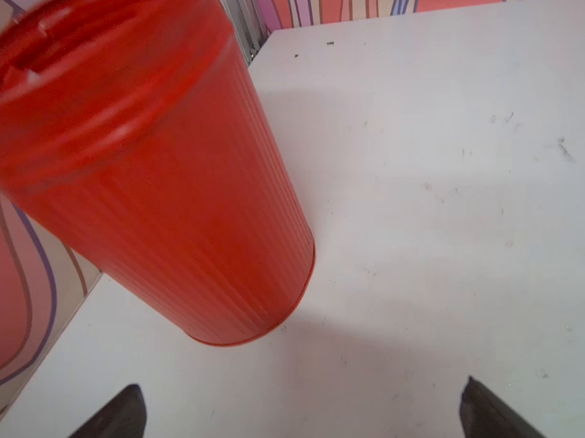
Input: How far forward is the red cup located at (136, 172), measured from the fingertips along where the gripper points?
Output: 3.0 cm
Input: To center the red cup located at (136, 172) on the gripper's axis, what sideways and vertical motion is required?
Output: 4.9 cm left and 5.7 cm up
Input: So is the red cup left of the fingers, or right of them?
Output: left
